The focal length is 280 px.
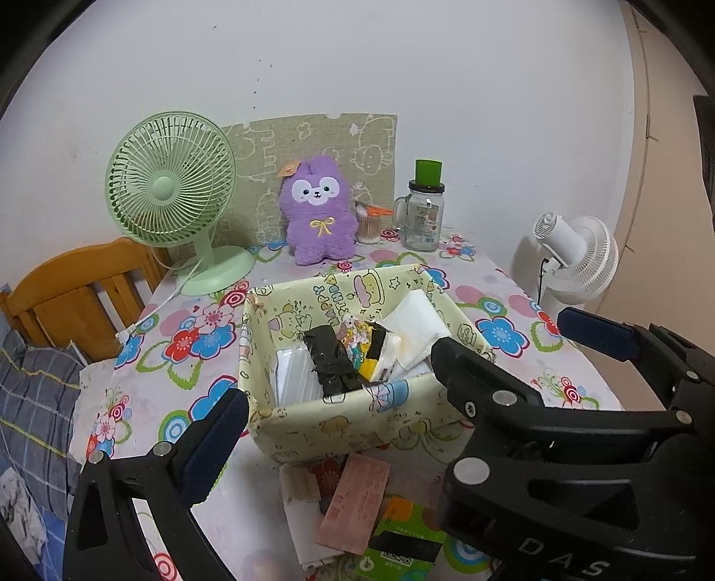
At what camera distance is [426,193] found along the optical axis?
48.2 centimetres

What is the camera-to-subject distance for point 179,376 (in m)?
0.295

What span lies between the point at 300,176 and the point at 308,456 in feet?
1.576

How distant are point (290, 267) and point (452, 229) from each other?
42.8cm

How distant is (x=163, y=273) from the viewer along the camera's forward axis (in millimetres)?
527

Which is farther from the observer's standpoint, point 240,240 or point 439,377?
point 240,240

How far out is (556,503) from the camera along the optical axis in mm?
37

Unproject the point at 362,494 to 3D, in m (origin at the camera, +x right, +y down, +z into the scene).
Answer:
(0.001, 0.151, 0.191)

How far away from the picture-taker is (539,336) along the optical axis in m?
0.350

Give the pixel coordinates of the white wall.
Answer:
(446, 67)

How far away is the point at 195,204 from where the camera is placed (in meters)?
0.324

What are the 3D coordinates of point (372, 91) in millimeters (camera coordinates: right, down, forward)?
(26, -469, 445)

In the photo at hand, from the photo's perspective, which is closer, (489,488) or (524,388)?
(489,488)

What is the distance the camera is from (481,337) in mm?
212

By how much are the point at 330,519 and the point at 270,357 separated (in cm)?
17.7

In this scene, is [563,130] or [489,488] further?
[563,130]

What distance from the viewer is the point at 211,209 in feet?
1.159

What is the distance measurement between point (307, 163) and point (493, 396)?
563mm
